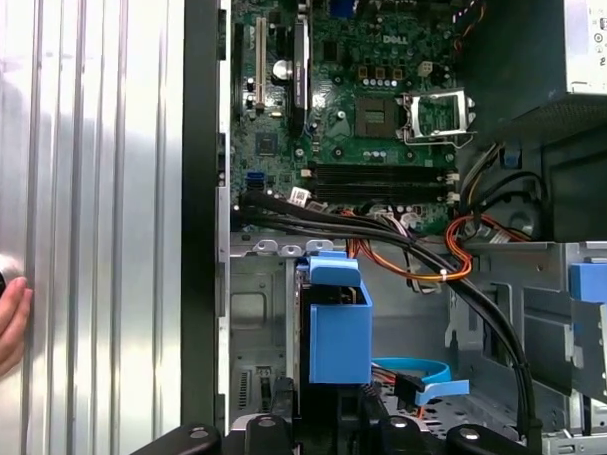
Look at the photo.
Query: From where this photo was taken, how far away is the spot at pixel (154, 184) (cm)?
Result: 38.9 centimetres
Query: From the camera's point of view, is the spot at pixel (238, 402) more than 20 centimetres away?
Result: yep
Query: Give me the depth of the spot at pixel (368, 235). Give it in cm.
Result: 33.4 centimetres
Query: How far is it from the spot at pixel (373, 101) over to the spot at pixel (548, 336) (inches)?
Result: 10.4 inches
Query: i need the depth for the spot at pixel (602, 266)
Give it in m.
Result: 0.258 metres
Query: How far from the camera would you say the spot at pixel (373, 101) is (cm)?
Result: 40.6 centimetres
